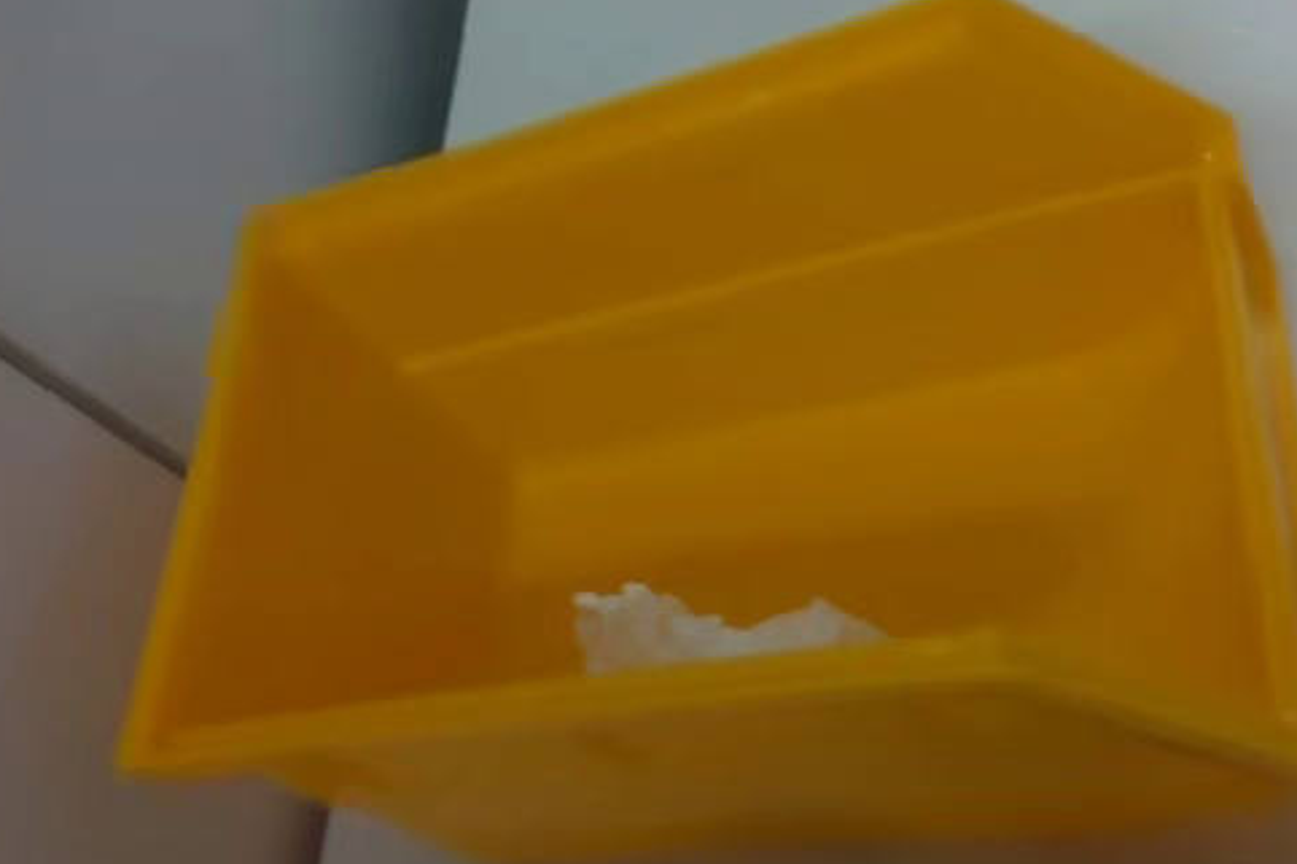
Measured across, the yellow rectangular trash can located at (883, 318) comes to 22.8cm.
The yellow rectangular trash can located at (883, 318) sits 38.7cm from the camera.
